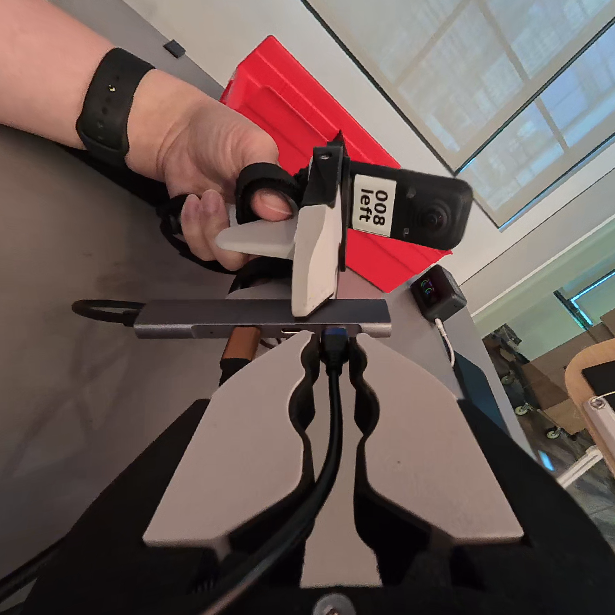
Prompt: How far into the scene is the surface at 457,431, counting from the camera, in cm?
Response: 8.0

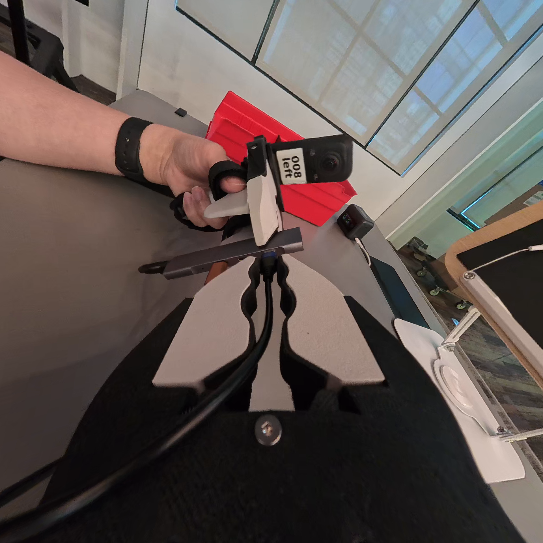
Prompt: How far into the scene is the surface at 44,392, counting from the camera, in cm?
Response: 14.0

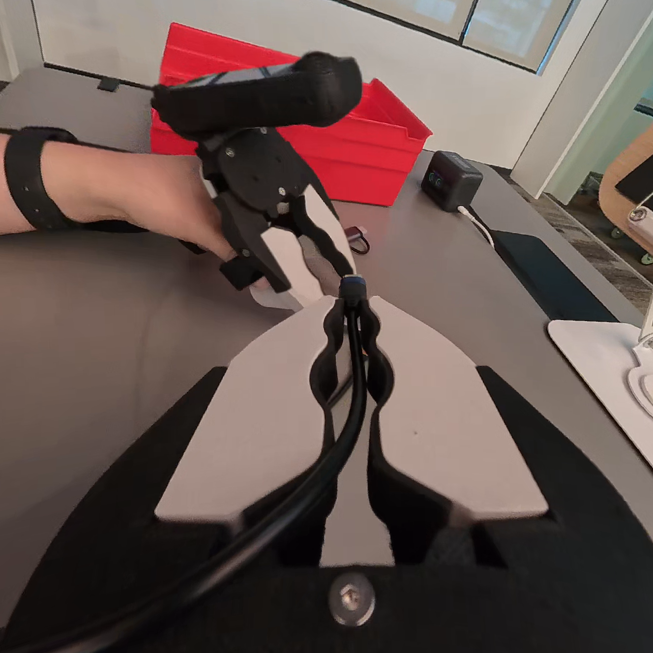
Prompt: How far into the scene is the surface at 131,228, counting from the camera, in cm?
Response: 35.2

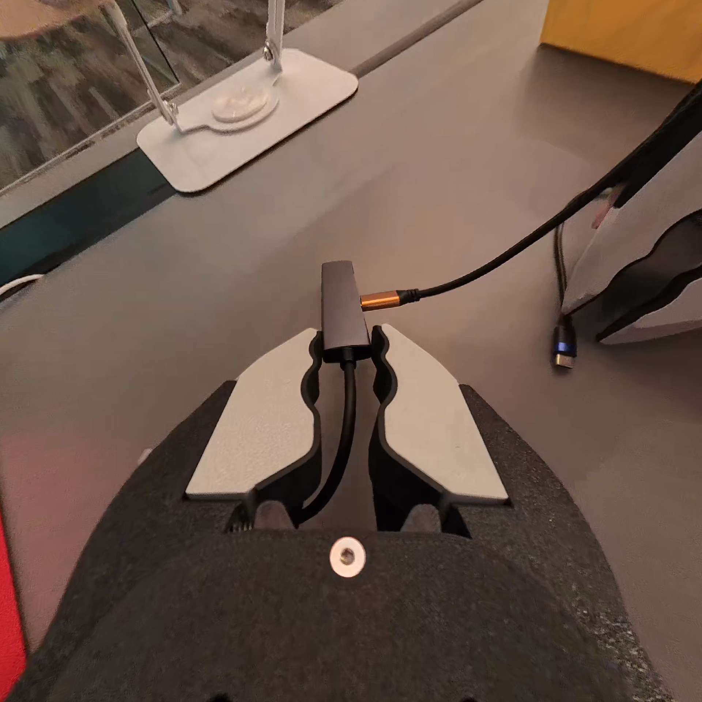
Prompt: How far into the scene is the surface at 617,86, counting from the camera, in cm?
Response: 25.2

